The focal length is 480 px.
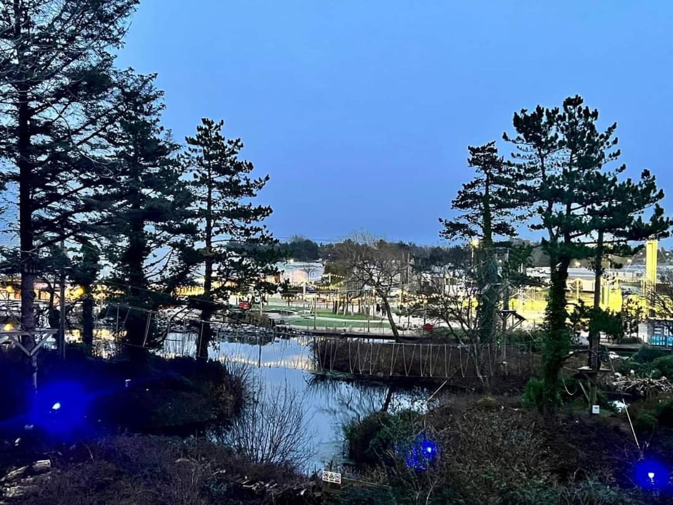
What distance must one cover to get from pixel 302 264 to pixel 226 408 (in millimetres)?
29251

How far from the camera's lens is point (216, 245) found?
15.6m

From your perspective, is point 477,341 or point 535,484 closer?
point 535,484

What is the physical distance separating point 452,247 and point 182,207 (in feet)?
46.1

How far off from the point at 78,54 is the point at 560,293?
32.0 ft

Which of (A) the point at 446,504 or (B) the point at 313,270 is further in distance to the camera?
(B) the point at 313,270

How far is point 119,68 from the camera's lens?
1216cm

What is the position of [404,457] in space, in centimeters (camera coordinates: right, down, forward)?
(85, 257, 598)

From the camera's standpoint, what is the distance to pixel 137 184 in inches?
500

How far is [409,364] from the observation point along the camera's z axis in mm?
18047

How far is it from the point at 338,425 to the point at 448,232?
44.5 feet

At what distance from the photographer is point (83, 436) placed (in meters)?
9.41

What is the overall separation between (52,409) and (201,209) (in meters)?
7.01

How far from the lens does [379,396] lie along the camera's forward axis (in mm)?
16016

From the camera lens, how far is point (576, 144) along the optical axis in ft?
45.4

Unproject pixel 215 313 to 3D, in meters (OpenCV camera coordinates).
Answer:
(-3.82, 1.92, 15.09)

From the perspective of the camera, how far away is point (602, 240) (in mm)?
11719

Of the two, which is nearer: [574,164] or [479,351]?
[574,164]

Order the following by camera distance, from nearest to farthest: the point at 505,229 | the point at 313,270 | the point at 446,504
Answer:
1. the point at 446,504
2. the point at 505,229
3. the point at 313,270

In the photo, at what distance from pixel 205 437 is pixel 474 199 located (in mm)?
16711

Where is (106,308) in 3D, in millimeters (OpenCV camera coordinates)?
(-6600, 1621, 13688)

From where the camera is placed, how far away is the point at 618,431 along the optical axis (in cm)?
923

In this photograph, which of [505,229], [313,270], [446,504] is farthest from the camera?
[313,270]
